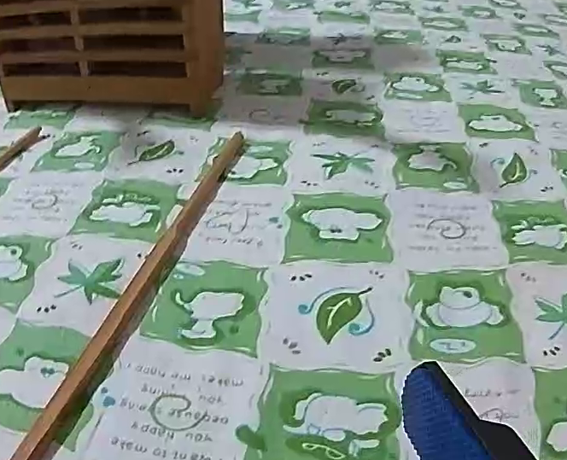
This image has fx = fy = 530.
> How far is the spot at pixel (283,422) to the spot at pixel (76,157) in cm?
About 18.6 centimeters.
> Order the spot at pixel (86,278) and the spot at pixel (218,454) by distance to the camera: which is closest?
The spot at pixel (218,454).
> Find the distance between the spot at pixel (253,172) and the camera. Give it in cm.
About 25.4 centimeters.
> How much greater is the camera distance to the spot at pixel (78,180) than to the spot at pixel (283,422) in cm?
About 9.7 centimeters.
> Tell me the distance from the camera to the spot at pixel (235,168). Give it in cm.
About 25.8 centimeters.
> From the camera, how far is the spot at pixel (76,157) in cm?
About 26.5 centimeters.
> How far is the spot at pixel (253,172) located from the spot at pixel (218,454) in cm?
About 14.5 centimeters.
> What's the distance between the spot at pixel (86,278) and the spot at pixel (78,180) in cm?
About 7.4 centimeters.
